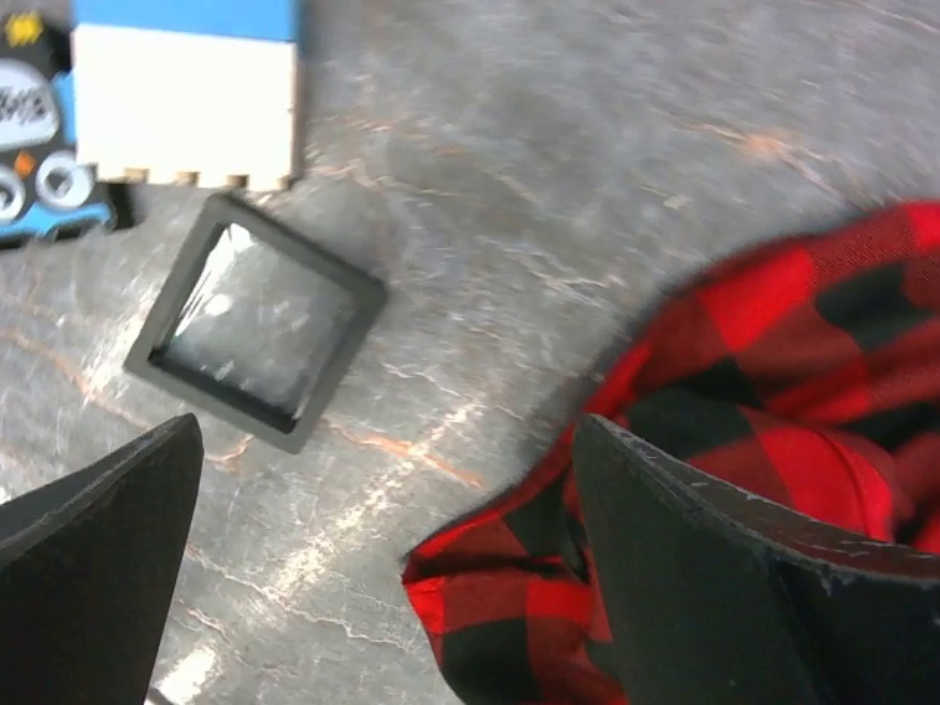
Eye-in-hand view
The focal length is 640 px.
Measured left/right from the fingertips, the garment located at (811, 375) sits 6.3 inches to the right.
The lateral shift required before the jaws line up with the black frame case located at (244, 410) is 2.1 inches to the left.
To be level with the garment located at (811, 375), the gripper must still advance 2.5 inches.
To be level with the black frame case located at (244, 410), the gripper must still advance 2.1 inches.
